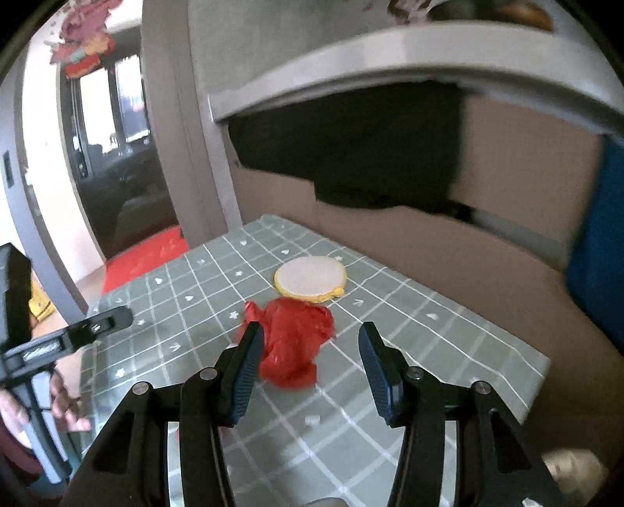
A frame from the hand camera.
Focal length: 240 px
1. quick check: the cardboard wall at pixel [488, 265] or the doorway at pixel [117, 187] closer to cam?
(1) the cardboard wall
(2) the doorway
1
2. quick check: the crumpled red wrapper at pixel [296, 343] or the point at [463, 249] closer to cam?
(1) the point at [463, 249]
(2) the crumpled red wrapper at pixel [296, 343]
2
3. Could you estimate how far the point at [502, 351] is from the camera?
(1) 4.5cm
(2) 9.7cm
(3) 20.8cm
3
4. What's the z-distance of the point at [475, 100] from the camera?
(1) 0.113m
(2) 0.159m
2
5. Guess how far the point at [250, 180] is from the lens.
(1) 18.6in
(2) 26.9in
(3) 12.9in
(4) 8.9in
2
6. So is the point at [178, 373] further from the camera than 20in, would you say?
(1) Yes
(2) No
2
